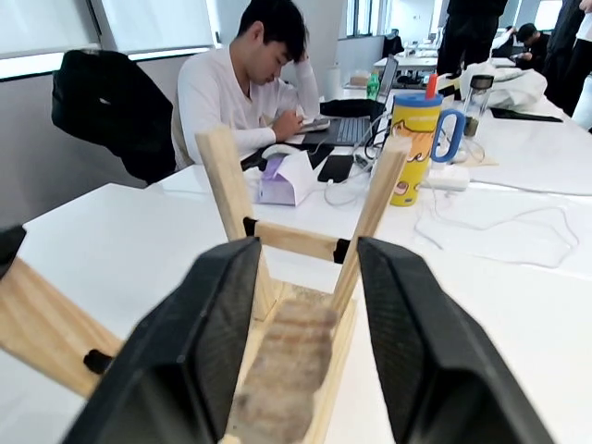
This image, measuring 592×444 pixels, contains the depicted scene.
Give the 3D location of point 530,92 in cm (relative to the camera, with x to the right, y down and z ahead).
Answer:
(92.6, -57.2, 112.2)

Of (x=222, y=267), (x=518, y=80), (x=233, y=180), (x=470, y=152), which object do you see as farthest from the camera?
(x=518, y=80)

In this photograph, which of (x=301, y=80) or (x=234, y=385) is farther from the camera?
(x=301, y=80)

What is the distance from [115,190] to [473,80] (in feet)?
3.545

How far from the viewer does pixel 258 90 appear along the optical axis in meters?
1.070

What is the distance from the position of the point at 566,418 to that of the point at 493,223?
1.157 ft

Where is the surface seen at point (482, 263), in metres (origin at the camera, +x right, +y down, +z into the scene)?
(0.282, 0.044, 0.437)

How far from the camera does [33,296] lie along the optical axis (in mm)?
143

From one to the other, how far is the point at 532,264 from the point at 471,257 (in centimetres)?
8.7

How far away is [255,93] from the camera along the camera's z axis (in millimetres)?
1064

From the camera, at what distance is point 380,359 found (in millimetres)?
75

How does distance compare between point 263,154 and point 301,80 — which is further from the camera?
point 301,80

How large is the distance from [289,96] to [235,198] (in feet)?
3.723

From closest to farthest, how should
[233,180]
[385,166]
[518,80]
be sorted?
[385,166] < [233,180] < [518,80]

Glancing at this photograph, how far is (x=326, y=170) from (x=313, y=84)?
2.030ft

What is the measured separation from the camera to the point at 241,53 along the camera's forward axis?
3.126 feet

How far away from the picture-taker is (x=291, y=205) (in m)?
0.623

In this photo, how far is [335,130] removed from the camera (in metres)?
1.038

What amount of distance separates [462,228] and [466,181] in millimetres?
172

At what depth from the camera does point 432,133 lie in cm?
51.5

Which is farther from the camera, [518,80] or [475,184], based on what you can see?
[518,80]

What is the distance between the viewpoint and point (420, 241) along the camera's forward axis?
0.491m

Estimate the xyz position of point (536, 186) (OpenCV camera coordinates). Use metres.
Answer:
(0.536, -0.110, 0.639)
